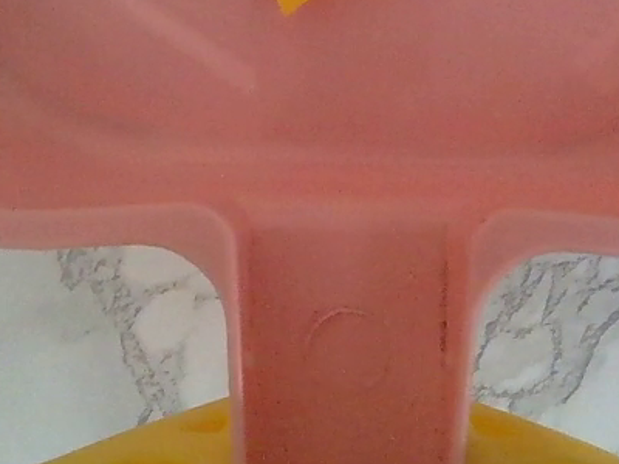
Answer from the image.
### the depth at the pink dustpan located at (345, 105)? Roughly is fine.
92 mm

### please estimate depth for the spot at pixel (20, 192)
Roughly is fine.
72 mm

### Work out how far the spot at pixel (523, 143) is from the camera's viewpoint. Roughly is fine.
91 mm

### distance from the spot at pixel (39, 347) to the pink dustpan located at (345, 105)? Roughly is fine.
88 mm

### Find out if the spot at pixel (545, 452) is farther than 100 mm from the camera
Reply YES or NO.
NO

### Checking: how far is the spot at pixel (39, 347) from my camera right now? Roughly is fine.
133 mm

### How far from the spot at pixel (319, 351) is the spot at pixel (434, 155)? Roughly is fine.
40 mm

### From the viewpoint of this shot, is the spot at pixel (542, 317) under 300 mm away? Reply YES or NO.
YES

